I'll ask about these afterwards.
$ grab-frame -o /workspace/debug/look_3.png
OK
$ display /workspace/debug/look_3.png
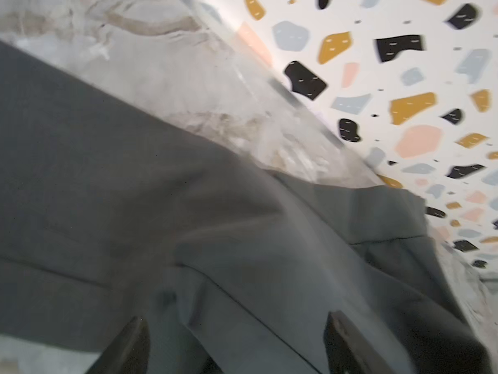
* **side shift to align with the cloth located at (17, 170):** Left 108 mm.
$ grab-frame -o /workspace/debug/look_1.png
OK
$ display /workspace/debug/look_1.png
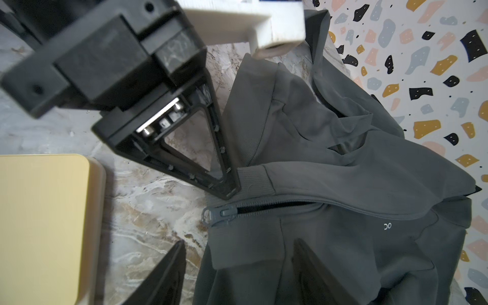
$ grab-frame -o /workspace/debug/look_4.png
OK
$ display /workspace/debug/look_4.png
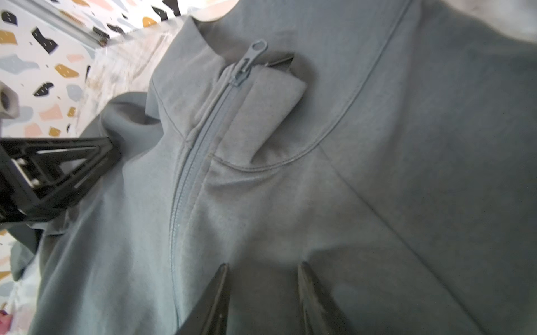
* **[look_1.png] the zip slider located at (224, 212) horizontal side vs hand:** Left.
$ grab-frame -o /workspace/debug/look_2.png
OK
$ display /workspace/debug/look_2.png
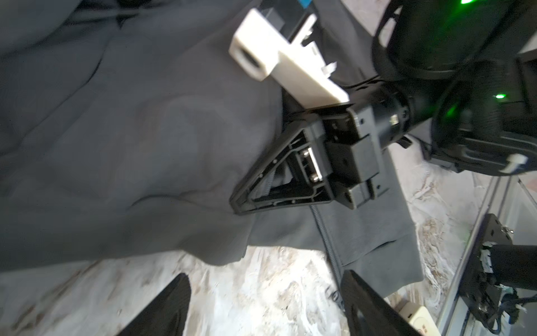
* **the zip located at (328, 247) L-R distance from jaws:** Right 78 mm.
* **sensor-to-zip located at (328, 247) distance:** 225 mm.
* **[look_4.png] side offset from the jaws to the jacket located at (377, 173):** Right 50 mm.
